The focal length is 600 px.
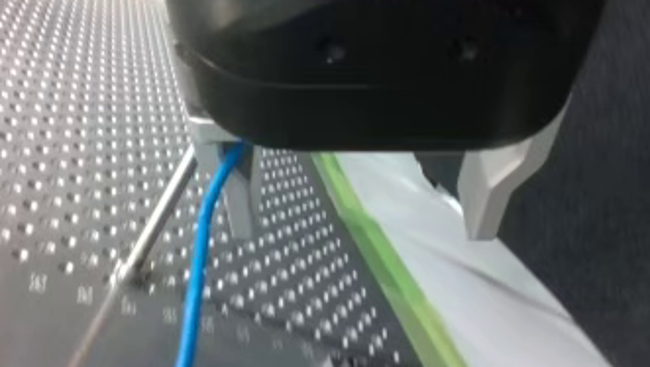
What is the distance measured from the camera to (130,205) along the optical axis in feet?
1.141

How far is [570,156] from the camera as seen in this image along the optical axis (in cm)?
81.0

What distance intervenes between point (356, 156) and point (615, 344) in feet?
1.164

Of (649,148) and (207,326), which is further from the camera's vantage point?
(649,148)

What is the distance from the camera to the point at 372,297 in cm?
42.0

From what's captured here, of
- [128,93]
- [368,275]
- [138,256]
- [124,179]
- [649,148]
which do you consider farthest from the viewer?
[649,148]

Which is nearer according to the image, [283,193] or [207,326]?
[207,326]

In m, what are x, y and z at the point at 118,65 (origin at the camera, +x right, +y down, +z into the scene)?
(-0.183, -0.104, 0.530)

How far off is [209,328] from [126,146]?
17.0cm

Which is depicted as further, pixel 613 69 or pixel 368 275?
pixel 613 69

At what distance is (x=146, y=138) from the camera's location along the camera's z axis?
433mm

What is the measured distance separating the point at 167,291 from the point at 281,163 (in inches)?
10.37

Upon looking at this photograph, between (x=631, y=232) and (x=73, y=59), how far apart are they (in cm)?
62.3

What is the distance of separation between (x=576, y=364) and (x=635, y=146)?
32.0cm

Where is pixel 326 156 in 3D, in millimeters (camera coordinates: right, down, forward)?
(2, -30, 653)

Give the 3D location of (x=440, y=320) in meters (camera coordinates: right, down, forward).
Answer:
(0.088, 0.104, 0.451)

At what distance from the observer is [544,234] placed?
796mm

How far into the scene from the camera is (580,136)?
0.809 metres

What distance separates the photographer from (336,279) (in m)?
0.411

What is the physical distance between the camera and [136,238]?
320mm

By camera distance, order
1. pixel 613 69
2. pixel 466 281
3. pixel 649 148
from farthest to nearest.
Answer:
pixel 613 69 > pixel 649 148 > pixel 466 281

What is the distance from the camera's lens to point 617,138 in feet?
2.522

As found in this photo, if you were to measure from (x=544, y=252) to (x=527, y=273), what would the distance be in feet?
0.171
